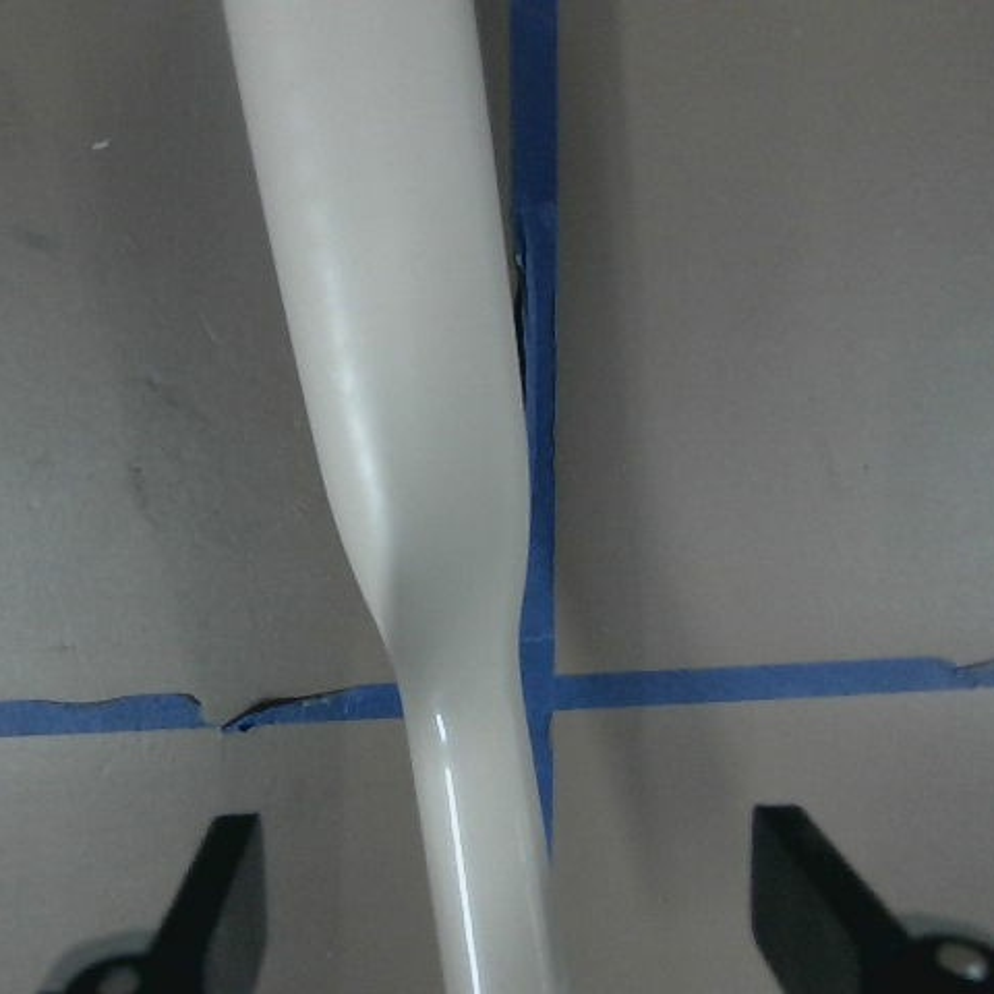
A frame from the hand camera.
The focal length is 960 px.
Compute the x-y correction (gripper frame, no approach) needed to point the gripper at the brush handle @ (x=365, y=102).
2.2 centimeters to the left, then 12.1 centimeters up
If I'm looking through this camera, how far away is the brush handle?
15.2 centimeters
